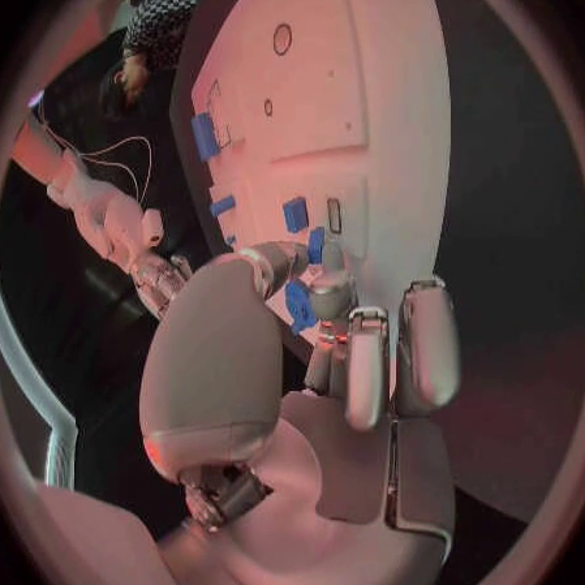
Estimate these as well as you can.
Depth to the point at x=150, y=219, please. A rough figure will do.
Answer: 25 centimeters.
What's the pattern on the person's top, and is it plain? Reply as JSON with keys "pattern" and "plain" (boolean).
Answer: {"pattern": "small repeating black-and-white pattern", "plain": false}
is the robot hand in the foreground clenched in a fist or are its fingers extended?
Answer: Its fingers are extended, not clenched in a fist.
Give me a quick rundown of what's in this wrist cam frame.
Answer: A grey robotic hand fills the foreground, its fingers and thumb reaching toward a pale, pink-lit surface with several blue parts on it. Another robot arm and hand are at the left, with thin cables looping near it. A dark-haired person in a patterned top is at the upper left, and the surroundings are mostly dark.
